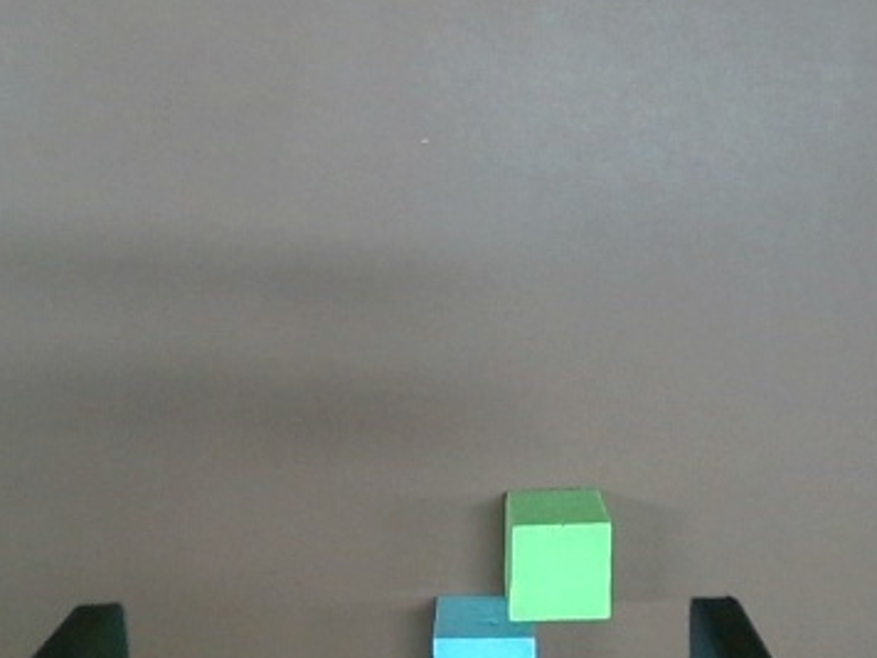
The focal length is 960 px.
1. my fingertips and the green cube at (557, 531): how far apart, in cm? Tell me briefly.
40.9cm away.
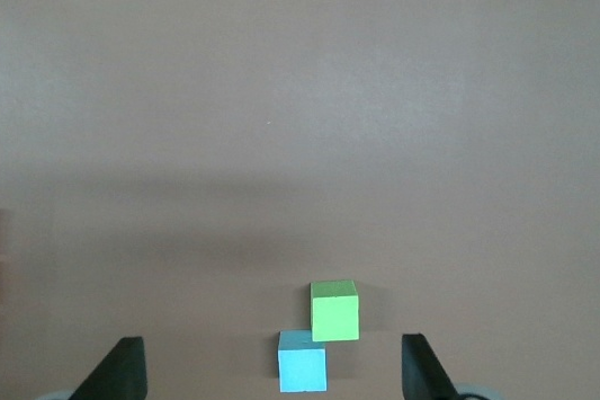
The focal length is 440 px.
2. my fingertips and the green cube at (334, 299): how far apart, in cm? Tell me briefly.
40.5cm away.
